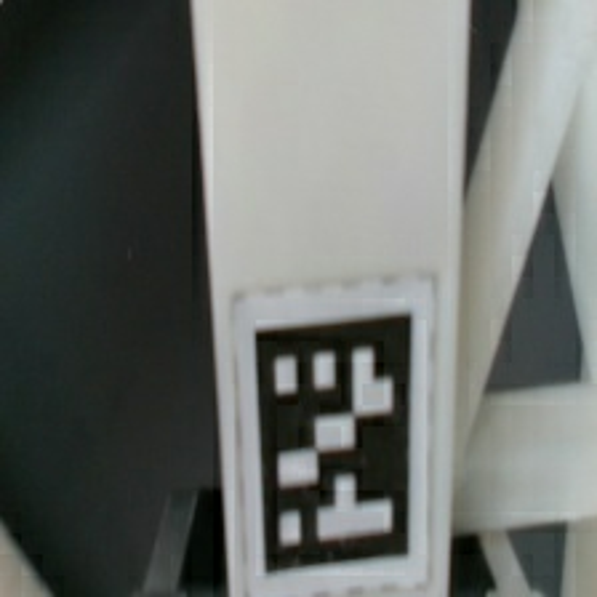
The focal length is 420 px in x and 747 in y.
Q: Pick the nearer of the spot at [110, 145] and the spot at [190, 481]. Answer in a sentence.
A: The spot at [110, 145] is closer to the camera.
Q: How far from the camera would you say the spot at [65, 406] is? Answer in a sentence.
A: It's about 18.9 centimeters away.
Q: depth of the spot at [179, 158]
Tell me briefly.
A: Depth: 17.5 centimeters.
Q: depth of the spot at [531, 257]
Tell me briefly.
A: Close to 19.4 centimeters.
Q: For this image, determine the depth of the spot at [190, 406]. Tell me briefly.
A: Approximately 19.3 centimeters.
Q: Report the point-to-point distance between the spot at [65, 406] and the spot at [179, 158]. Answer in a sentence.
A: I get 8.3 centimeters.
